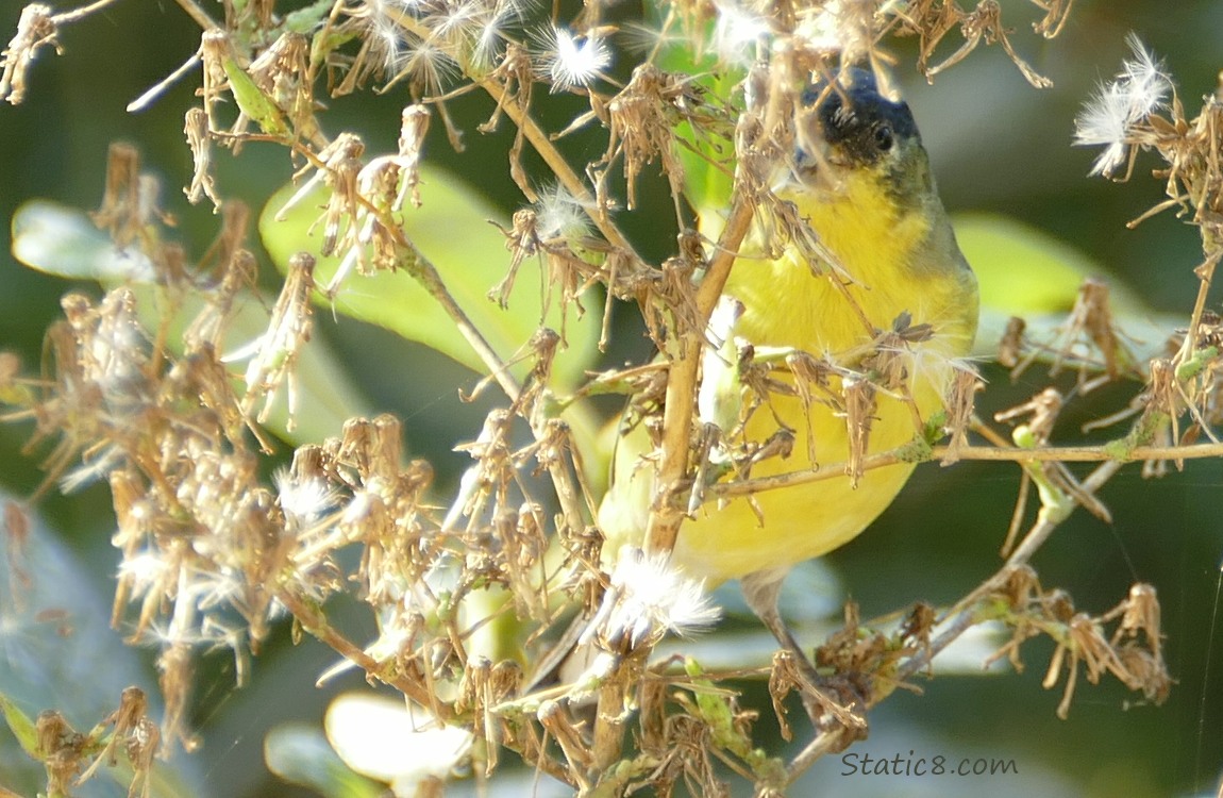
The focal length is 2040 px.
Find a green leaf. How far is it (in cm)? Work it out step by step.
Location: (457, 267)
Endpoints: (264, 209), (597, 338)
Size in the image = sqrt((597 - 264)**2 + (338 - 209)**2) = 357 px
True size ~ 5.2 cm
Depth = focal length * true size / size in the image = 2040 * 5.2 / 357 = 29.7 cm
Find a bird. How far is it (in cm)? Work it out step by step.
Location: (833, 327)
Endpoints: (744, 596), (906, 106)
Size in the image = sqrt((906 - 744)**2 + (596 - 106)**2) = 516 px
True size ~ 7.4 cm
Depth = focal length * true size / size in the image = 2040 * 7.4 / 516 = 29.3 cm
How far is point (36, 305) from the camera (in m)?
0.32
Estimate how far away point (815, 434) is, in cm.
28.2
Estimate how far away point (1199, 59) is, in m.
0.35
